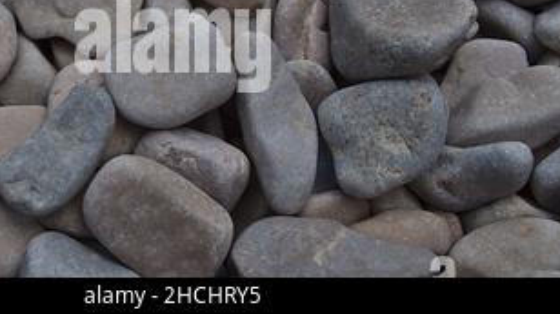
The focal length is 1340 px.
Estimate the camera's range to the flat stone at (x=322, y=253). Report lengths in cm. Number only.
54

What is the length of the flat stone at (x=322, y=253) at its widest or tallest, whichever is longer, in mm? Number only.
80

